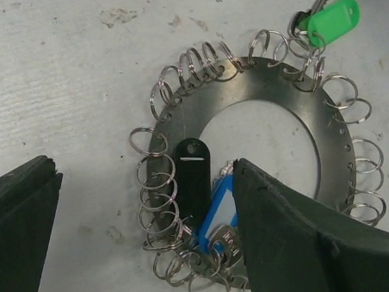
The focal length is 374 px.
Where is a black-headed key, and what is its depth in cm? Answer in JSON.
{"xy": [193, 172], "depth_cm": 21.3}
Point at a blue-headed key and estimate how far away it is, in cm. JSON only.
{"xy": [218, 213], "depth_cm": 21.4}
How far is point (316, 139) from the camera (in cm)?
24.0
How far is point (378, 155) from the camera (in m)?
0.25
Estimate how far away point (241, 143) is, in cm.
22.8
